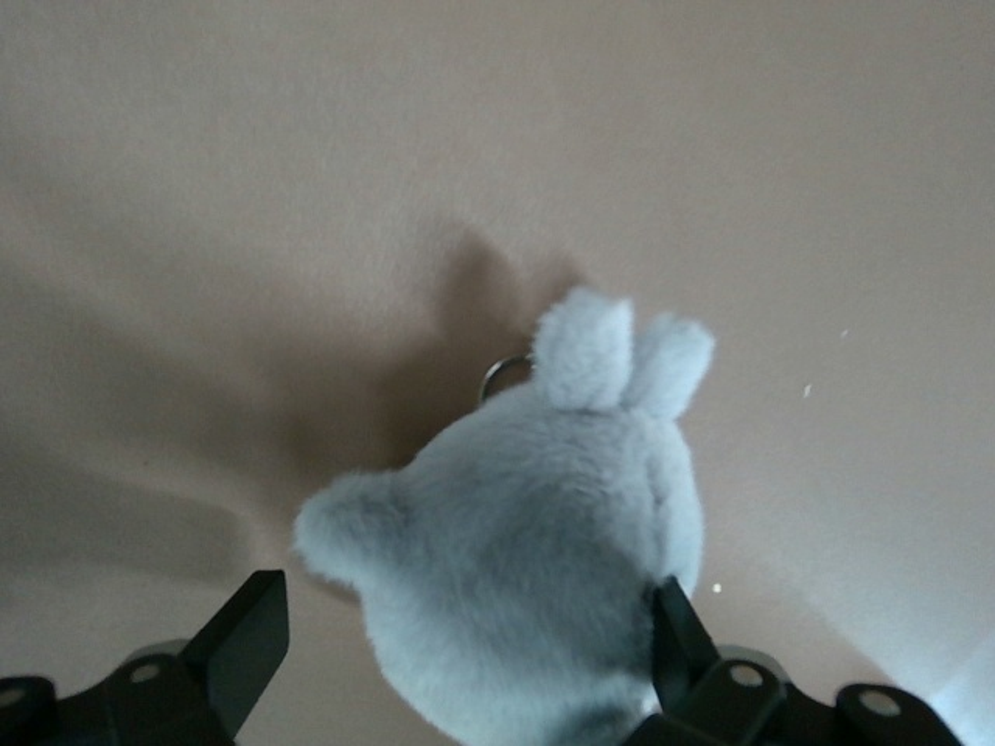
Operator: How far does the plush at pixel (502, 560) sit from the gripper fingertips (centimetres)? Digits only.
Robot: 4.4
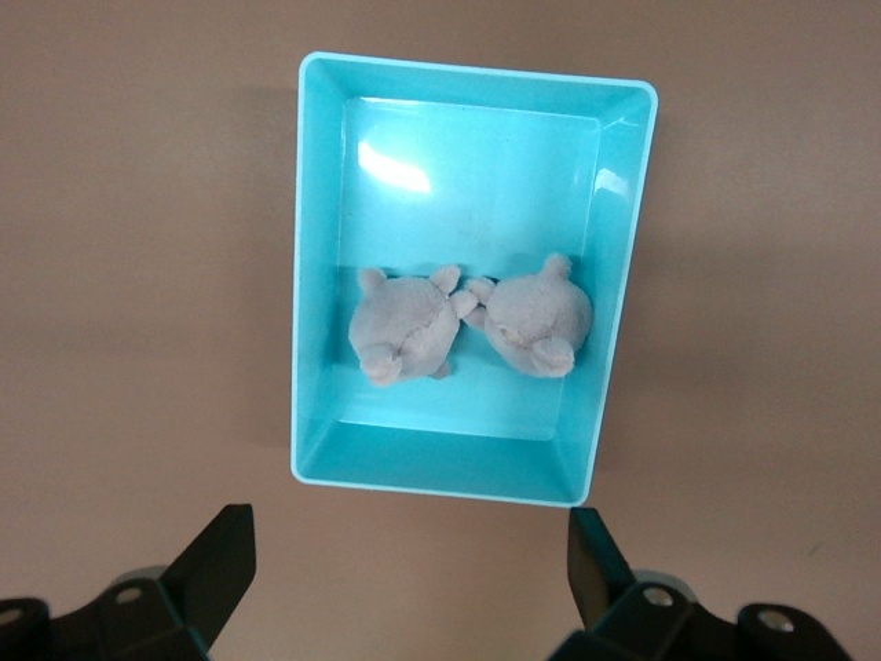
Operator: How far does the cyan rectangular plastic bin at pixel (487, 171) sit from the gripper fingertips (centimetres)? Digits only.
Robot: 36.7
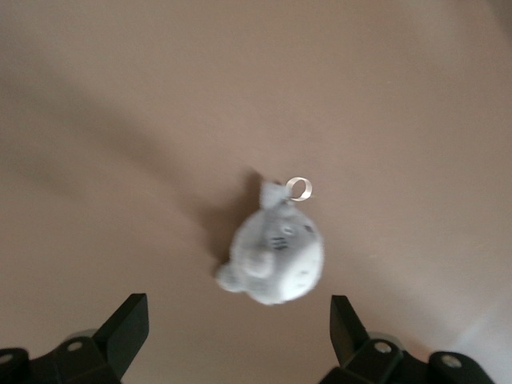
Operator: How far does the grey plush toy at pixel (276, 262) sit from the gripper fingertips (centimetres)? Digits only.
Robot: 9.2
